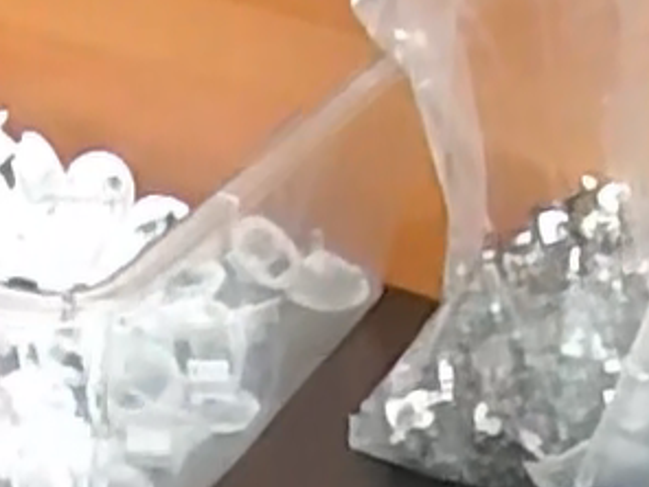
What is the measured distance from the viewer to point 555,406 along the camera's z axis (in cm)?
47.3

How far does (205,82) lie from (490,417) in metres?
0.231

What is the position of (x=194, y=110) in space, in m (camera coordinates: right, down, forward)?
(-0.059, -0.060, 0.656)

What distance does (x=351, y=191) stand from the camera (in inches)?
21.25

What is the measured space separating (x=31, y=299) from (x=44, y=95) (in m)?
0.171

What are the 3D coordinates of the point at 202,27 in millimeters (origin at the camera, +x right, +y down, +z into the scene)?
(-51, -91, 612)

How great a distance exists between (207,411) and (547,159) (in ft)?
0.544

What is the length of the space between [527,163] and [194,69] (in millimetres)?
158

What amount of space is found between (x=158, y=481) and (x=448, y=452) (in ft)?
0.323

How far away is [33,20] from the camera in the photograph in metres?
0.638

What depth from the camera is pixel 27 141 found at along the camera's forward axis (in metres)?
0.602

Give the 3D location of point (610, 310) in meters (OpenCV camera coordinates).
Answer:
(0.093, 0.022, 0.483)

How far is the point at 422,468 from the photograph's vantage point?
1.643 ft

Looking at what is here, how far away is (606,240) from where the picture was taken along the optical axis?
20.00 inches

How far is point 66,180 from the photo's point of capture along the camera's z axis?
609mm

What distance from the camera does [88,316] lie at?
519 millimetres

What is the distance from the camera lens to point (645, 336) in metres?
0.453

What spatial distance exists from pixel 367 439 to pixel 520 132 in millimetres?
133

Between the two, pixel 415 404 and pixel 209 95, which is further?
pixel 209 95
